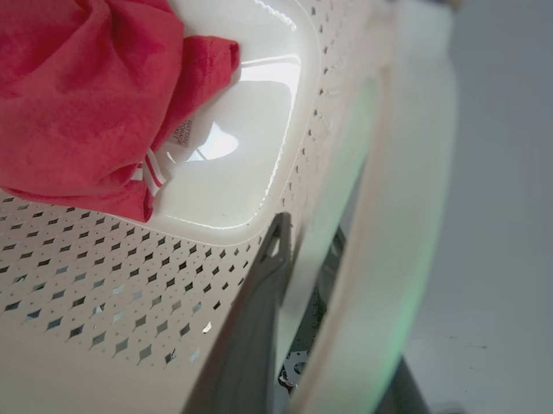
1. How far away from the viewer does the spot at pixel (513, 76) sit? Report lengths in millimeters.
364
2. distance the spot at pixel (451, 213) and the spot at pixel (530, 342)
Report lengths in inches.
12.8
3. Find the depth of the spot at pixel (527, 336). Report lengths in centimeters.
48.6
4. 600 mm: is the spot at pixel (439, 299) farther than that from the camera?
no
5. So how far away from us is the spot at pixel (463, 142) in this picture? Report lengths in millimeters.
401
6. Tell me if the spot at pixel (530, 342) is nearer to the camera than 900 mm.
yes
